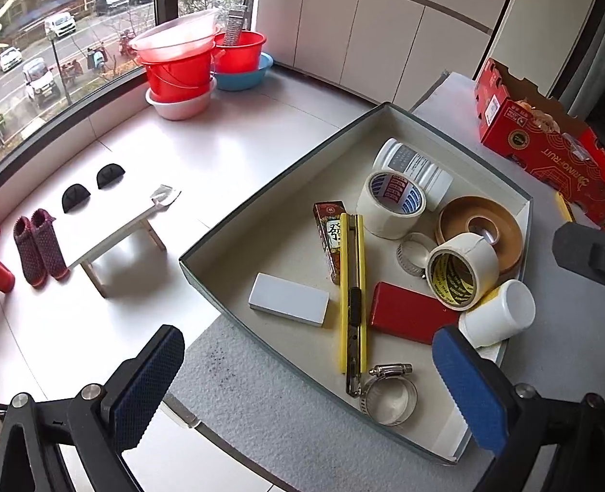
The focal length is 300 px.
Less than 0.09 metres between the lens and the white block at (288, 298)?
No.
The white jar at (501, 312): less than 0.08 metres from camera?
No.
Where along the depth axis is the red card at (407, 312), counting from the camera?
0.191 metres.
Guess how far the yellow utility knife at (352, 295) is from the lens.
0.188 metres.
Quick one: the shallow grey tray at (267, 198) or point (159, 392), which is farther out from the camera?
The shallow grey tray at (267, 198).
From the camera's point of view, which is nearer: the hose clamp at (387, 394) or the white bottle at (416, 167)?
The hose clamp.
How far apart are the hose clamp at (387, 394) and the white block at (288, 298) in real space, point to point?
0.091 metres.
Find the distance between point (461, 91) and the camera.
0.468 metres.
